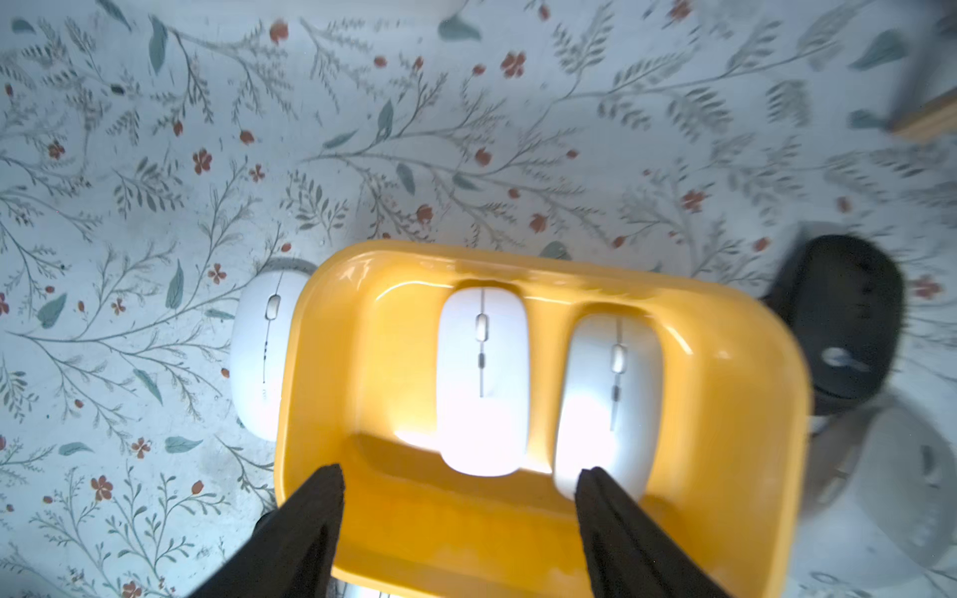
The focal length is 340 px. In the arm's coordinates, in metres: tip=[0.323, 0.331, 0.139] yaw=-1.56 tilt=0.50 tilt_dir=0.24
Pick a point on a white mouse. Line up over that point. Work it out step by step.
White mouse: pixel (480, 382)
Going straight down, the gripper lands at: (489, 388)
Error right in the picture ≈ -0.005 m
Error up in the picture ≈ 0.003 m
Picture right, in the arm's axes = (cos(yaw), sin(yaw)) = (cos(-1.56), sin(-1.56)) = (0.011, -1.000)
Picture up, in the arm's axes = (-sin(yaw), cos(yaw)) = (1.000, 0.011)
Move = error right * picture right + error up * picture up = -0.005 * (0.011, -1.000) + 0.003 * (1.000, 0.011) = (0.003, 0.005) m
Target = tip + move = (0.323, 0.331) + (0.003, 0.005) = (0.326, 0.336) m
Distance to move = sqrt(0.003^2 + 0.005^2) = 0.006 m
Lined up before the move (within 0.02 m)? 0.006 < 0.02, so yes
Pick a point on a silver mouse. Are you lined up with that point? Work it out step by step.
Silver mouse: pixel (608, 398)
Going straight down, the gripper lands at: (489, 388)
Error right in the picture ≈ 0.069 m
Error up in the picture ≈ -0.004 m
Picture right, in the arm's axes = (cos(yaw), sin(yaw)) = (cos(-1.56), sin(-1.56)) = (0.011, -1.000)
Picture up, in the arm's axes = (-sin(yaw), cos(yaw)) = (1.000, 0.011)
Move = error right * picture right + error up * picture up = 0.069 * (0.011, -1.000) + (-0.004) * (1.000, 0.011) = (-0.003, -0.069) m
Target = tip + move = (0.323, 0.331) + (-0.003, -0.069) = (0.320, 0.262) m
Distance to move = sqrt((-0.003)^2 + (-0.069)^2) = 0.069 m
Lined up (within 0.02 m)? 0.069 >= 0.02, so no
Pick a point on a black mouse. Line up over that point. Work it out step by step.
Black mouse: pixel (844, 322)
Going straight down, the gripper lands at: (489, 388)
Error right in the picture ≈ 0.195 m
Error up in the picture ≈ 0.039 m
Picture right, in the arm's axes = (cos(yaw), sin(yaw)) = (cos(-1.56), sin(-1.56)) = (0.011, -1.000)
Picture up, in the arm's axes = (-sin(yaw), cos(yaw)) = (1.000, 0.011)
Move = error right * picture right + error up * picture up = 0.195 * (0.011, -1.000) + 0.039 * (1.000, 0.011) = (0.041, -0.195) m
Target = tip + move = (0.323, 0.331) + (0.041, -0.195) = (0.364, 0.136) m
Distance to move = sqrt(0.041^2 + (-0.195)^2) = 0.199 m
Lined up before the move (within 0.02 m)? 0.199 >= 0.02, so no
